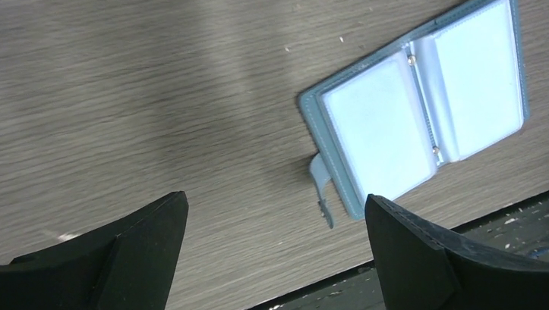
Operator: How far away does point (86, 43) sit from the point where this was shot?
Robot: Measured from the camera, point (86, 43) is 16.2 cm away.
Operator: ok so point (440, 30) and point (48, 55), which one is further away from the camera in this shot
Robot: Of point (440, 30) and point (48, 55), the one farther from the camera is point (440, 30).
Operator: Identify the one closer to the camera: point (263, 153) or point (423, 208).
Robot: Between point (263, 153) and point (423, 208), the one that comes first in depth is point (263, 153).
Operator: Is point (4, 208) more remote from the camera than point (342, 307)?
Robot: Nope.
